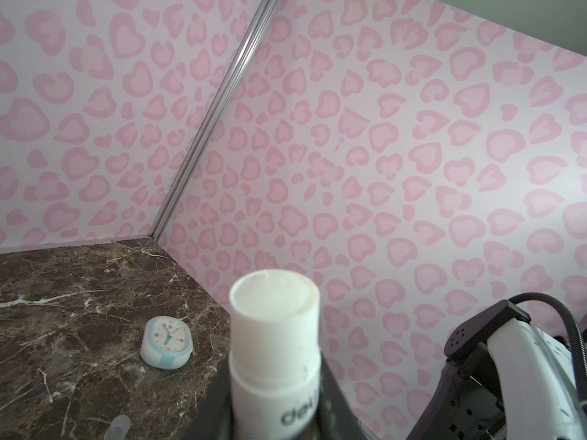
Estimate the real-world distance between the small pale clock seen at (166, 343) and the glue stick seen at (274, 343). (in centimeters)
51.5 centimeters
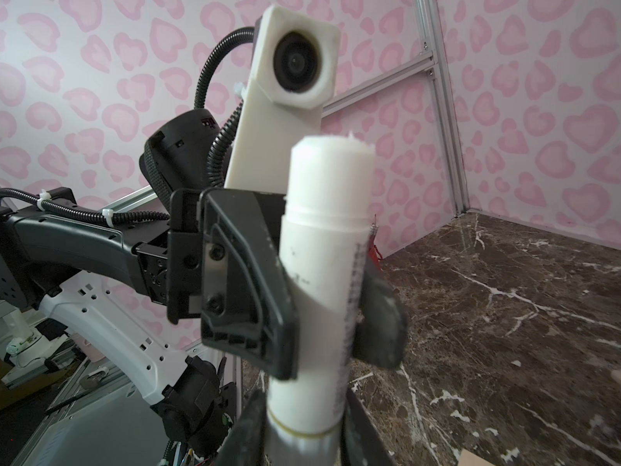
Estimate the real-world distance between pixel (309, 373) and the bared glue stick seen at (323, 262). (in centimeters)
2.8 centimeters
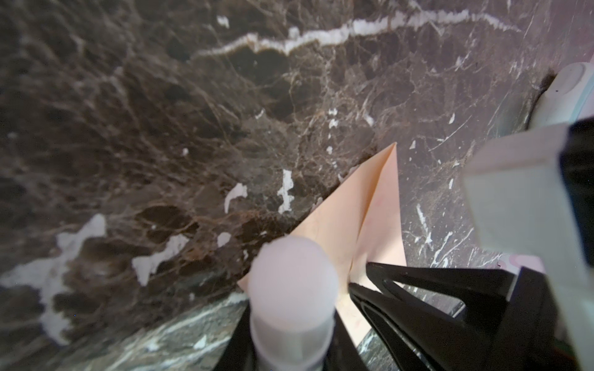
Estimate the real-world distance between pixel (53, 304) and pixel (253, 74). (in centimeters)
9.4 centimeters
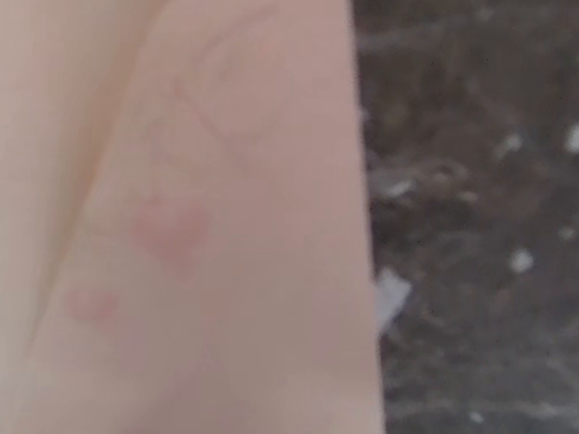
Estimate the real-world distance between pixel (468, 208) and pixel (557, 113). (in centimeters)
1.2 centimeters
